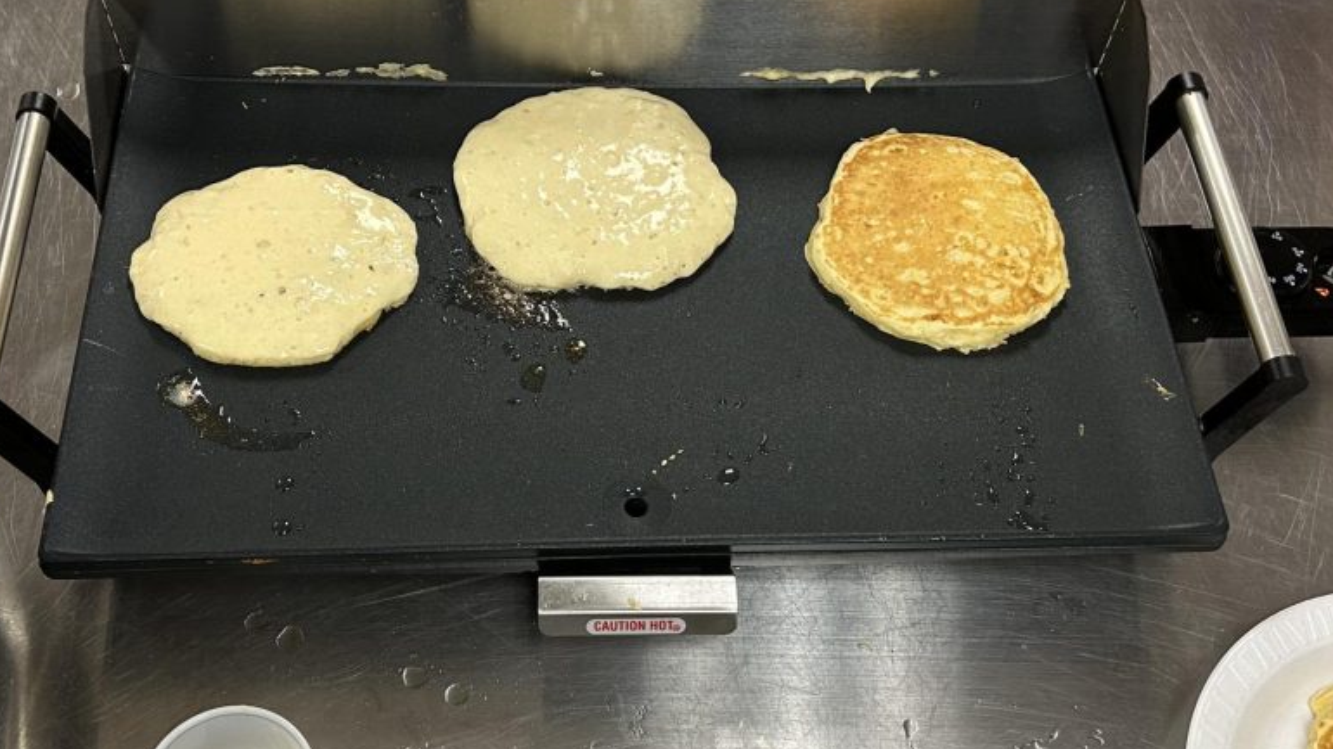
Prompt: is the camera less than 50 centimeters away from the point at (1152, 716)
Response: No.

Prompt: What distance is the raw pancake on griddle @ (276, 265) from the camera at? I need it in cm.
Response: Approximately 77.5 centimeters.

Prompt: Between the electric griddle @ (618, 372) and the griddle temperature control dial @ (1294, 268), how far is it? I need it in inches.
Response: Approximately 13.7 inches.

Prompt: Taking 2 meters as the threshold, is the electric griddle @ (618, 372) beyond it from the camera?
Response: No.

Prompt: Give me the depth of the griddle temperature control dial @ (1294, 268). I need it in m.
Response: Approximately 0.810 meters.

